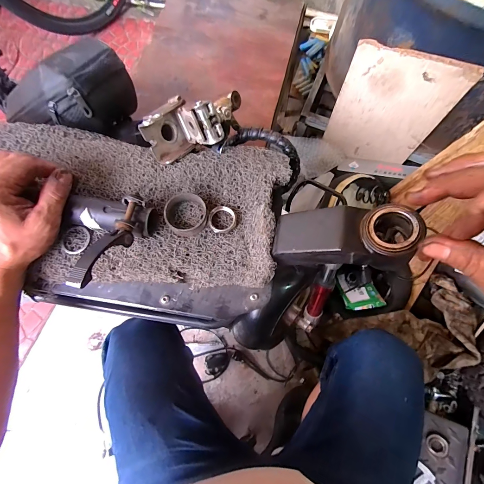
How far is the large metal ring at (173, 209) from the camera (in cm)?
34.0
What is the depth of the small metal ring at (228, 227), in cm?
34.3
